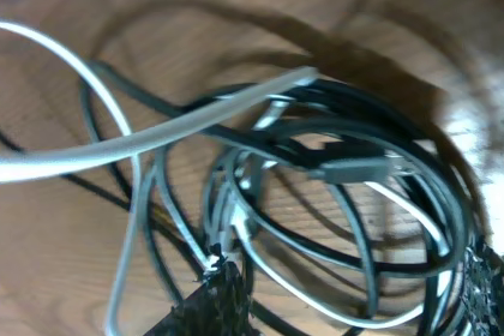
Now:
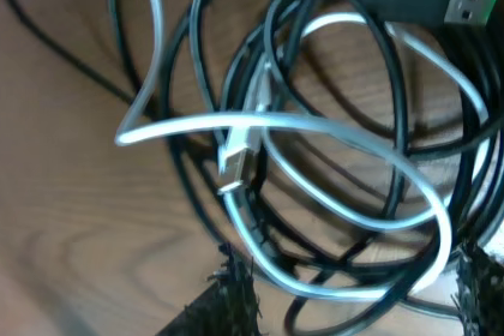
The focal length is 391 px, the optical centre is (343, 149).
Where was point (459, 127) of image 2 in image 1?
[421, 243]
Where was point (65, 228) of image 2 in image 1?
[84, 296]
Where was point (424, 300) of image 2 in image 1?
out of view
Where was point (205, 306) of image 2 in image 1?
on the gripper
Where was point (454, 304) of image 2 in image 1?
on the gripper
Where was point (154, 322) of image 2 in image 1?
out of view
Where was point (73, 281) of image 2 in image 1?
out of view
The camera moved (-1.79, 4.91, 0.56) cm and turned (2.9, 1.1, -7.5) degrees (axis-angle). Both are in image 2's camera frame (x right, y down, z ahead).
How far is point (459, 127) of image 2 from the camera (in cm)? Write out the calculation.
In image 1: (421, 243)
Lens distortion: small
Corrected for the turn = (421, 243) rotated by (-2.9, -1.1, 7.5) degrees = (400, 273)
Shift in y = 273 - 127 = 146 px
Pixels from centre = 273 - 149 = 124 px
Depth = (focal length · move down - pixels from centre · move ahead) / shift = (391 · 4.91 - 124 · 0.56) / 146 = (1919.81 - 69.44) / 146 = 1850.37 / 146 = 12.7 cm
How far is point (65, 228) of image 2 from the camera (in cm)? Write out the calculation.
In image 1: (84, 296)
Lens distortion: small
Corrected for the turn = (84, 296) rotated by (-2.9, -1.1, 7.5) degrees = (49, 284)
Shift in y = 284 - 228 = 56 px
Pixels from centre = 284 - 149 = 135 px
Depth = (focal length · move down - pixels from centre · move ahead) / shift = (391 · 4.91 - 135 · 0.56) / 56 = (1919.81 - 75.6) / 56 = 1844.21 / 56 = 32.9 cm
